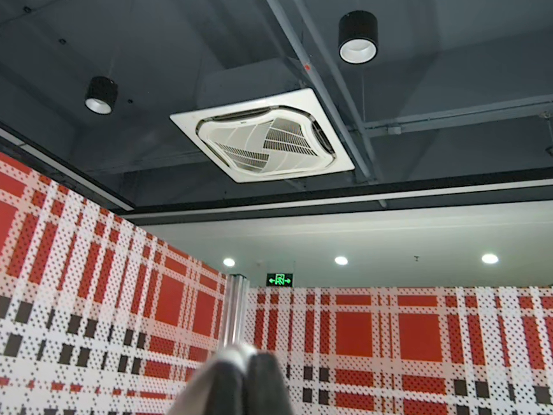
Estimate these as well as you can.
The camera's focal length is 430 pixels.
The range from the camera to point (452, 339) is 0.8 meters.
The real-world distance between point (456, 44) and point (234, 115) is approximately 1.7 meters.
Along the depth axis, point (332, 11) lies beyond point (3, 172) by 2.3 meters.
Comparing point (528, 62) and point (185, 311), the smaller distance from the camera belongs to point (185, 311).
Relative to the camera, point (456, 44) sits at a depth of 3.0 meters.
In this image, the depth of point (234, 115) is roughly 2.5 meters.
